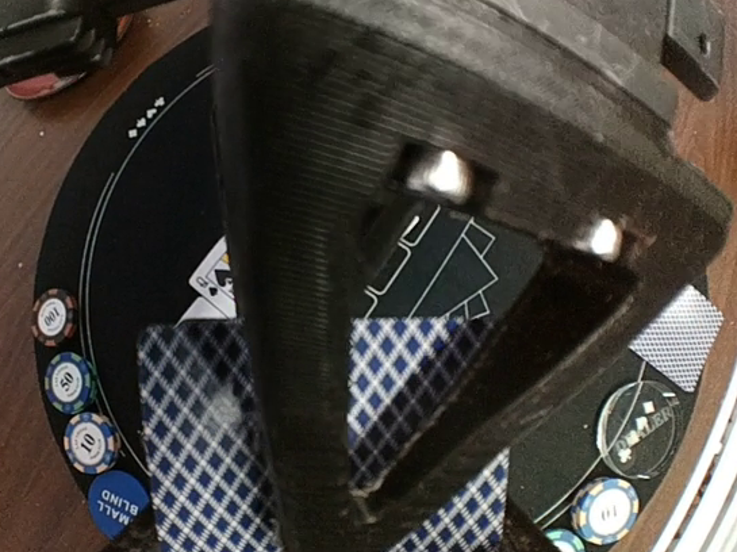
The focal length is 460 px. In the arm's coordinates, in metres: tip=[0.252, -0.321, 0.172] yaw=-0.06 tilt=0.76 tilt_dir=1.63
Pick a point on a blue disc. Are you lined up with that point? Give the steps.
Blue disc: pixel (118, 497)
Spot straight below the gripper: (331, 502)
Offset right in the picture ≈ -0.153 m
Offset up in the picture ≈ -0.040 m
Picture right, in the arm's axes = (cos(yaw), sin(yaw)) = (cos(-0.06), sin(-0.06)) = (0.998, -0.060)
Picture up, in the arm's axes = (-sin(yaw), cos(yaw)) = (0.060, 0.998)
Move = offset right × picture right + offset up × picture up = -0.153 × (0.998, -0.060) + (-0.040) × (0.060, 0.998) = (-0.155, -0.031) m
Target = tip + move = (0.252, -0.321) + (-0.155, -0.031) = (0.097, -0.352) m
Length of the move = √((-0.155)² + (-0.031)²) = 0.158 m
Lined up (within 0.02 m)? 0.158 ≥ 0.02, so no
